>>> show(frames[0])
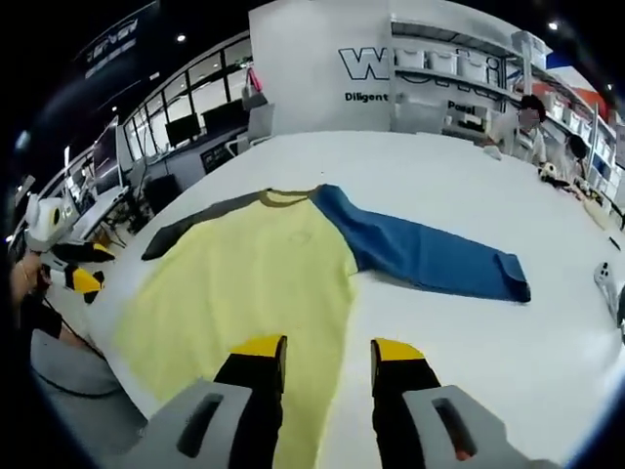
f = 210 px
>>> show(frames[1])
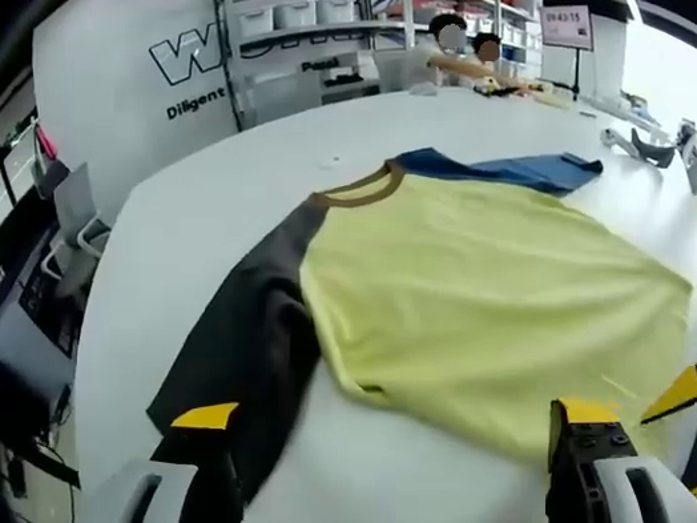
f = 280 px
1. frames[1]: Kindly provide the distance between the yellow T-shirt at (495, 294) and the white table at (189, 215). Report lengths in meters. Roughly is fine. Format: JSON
{"result_m": 0.45}
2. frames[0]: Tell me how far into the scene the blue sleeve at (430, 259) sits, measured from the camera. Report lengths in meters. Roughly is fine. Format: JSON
{"result_m": 0.25}
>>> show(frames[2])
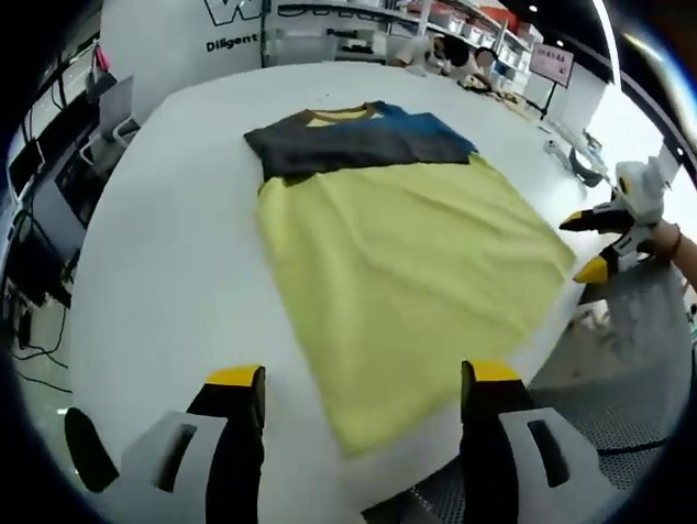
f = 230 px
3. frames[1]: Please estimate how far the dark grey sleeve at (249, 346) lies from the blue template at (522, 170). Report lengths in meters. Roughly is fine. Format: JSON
{"result_m": 0.42}
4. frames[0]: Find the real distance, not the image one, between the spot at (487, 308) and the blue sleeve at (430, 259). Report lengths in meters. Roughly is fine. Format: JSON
{"result_m": 0.10}
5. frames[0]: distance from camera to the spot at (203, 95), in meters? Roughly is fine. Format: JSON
{"result_m": 2.63}
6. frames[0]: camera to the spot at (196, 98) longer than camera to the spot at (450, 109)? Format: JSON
{"result": true}
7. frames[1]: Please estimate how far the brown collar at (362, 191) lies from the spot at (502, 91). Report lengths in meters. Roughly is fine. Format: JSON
{"result_m": 1.10}
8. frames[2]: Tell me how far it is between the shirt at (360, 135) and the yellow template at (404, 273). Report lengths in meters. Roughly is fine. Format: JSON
{"result_m": 0.22}
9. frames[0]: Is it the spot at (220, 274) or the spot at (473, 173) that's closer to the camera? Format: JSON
{"result": "spot at (220, 274)"}
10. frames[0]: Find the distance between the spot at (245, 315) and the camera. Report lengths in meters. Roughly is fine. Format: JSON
{"result_m": 0.21}
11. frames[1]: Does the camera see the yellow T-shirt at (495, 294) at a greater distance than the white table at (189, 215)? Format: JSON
{"result": false}
